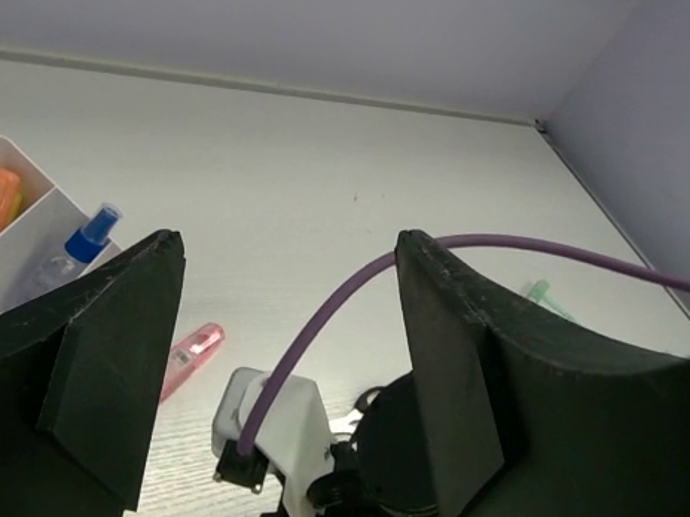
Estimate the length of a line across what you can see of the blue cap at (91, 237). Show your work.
True span ≈ 4.2 cm
Edges: (73, 256), (118, 211)
Span in the image = √((118 - 73)² + (256 - 211)²) = 64 px
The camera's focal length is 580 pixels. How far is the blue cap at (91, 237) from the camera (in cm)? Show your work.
Depth = focal length · true span / span in the image = 580 · 4.2 / 64 = 38.1 cm
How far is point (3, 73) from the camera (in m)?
0.62
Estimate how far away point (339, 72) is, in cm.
85.7
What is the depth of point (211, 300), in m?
0.52
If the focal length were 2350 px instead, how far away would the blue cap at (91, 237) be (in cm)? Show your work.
Depth = focal length · true span / span in the image = 2350 · 4.2 / 64 = 154.2 cm
